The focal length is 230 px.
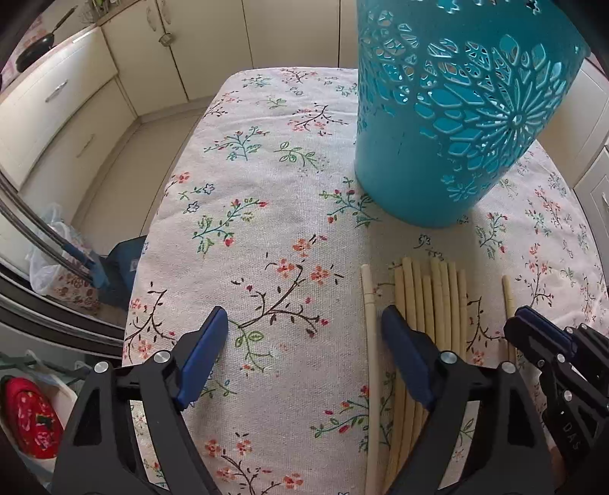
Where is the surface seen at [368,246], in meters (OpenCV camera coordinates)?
(0.039, -0.001, 0.138)

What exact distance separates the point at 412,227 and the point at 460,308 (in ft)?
0.204

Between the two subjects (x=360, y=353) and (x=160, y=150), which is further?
(x=160, y=150)

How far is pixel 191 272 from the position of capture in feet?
0.429

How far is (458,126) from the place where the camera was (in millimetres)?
71

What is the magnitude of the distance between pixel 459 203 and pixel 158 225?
0.200 m

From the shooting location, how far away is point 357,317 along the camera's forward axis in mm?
118

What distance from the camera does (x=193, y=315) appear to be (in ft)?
0.389

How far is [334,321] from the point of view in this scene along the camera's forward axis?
0.117 m

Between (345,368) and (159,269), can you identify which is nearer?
(345,368)

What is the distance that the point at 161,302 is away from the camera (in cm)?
12.1

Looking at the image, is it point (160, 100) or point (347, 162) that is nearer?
point (347, 162)

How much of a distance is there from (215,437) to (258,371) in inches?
1.88

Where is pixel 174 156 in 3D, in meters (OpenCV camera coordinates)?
(-0.550, -0.387, 0.826)

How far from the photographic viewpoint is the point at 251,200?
15.4 cm

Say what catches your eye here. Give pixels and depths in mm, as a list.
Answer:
- chopsticks (430, 304): 117 mm

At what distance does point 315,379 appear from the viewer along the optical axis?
0.103 metres

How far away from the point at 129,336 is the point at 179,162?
0.147 m
